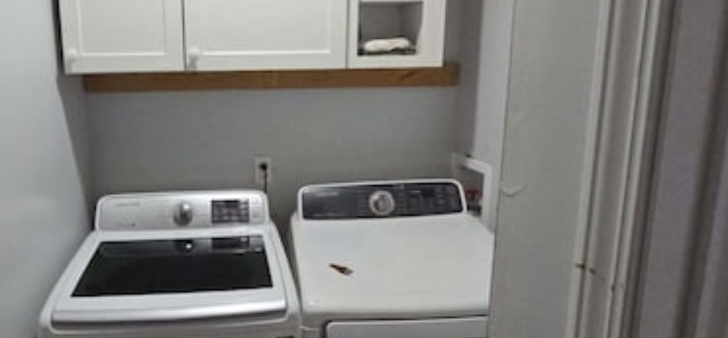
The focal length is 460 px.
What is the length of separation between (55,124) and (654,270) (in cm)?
140

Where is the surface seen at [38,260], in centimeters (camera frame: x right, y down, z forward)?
(-87, 25, 110)

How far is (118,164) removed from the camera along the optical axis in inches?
63.0

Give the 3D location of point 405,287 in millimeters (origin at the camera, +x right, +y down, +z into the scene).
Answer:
(86, 299, 1261)

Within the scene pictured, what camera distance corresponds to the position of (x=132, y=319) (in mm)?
1016

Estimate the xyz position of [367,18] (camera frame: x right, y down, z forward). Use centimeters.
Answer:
(0, -56, 173)

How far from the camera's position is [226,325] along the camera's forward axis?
3.57ft

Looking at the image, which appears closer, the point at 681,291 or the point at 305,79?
the point at 681,291

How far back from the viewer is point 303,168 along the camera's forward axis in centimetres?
182

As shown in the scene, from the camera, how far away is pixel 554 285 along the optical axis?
488 mm

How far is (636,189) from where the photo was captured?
0.42 meters

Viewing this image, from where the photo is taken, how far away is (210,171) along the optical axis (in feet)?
5.60

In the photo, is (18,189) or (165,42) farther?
(165,42)

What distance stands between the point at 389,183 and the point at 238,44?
757mm

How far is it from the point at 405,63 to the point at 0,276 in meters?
1.26

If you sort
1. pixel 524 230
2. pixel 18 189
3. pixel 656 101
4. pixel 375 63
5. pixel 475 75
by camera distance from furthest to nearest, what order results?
1. pixel 475 75
2. pixel 375 63
3. pixel 18 189
4. pixel 524 230
5. pixel 656 101

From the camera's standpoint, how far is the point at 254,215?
5.24 ft

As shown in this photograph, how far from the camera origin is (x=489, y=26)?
169cm

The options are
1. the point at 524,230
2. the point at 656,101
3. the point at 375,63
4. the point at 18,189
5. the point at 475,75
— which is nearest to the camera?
the point at 656,101

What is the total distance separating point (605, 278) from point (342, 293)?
84 centimetres

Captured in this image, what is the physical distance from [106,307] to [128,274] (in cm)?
24

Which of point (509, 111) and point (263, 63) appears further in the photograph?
point (263, 63)

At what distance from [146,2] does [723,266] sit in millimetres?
1333
